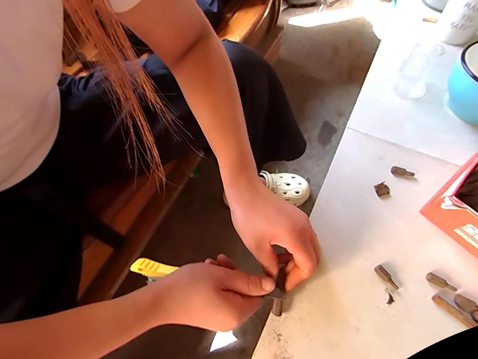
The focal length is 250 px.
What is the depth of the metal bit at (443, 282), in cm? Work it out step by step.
Endpoints: (426, 275), (457, 291)
True size ≈ 4.0 cm
Apparent size = sqrt((457 - 426)^2 + (291 - 275)^2) = 35 px
Depth = focal length * true size / apparent size = 250 * 4.0 / 35 = 28.6 cm
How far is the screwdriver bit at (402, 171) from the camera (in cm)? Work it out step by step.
Endpoints: (390, 170), (415, 174)
True size ≈ 3.6 cm
Apparent size = sqrt((415 - 390)^2 + (174 - 170)^2) = 25 px
Depth = focal length * true size / apparent size = 250 * 3.6 / 25 = 36.0 cm
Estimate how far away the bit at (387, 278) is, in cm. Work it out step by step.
Endpoints: (376, 266), (397, 289)
True size ≈ 3.6 cm
Apparent size = sqrt((397 - 376)^2 + (289 - 266)^2) = 31 px
Depth = focal length * true size / apparent size = 250 * 3.6 / 31 = 29.0 cm
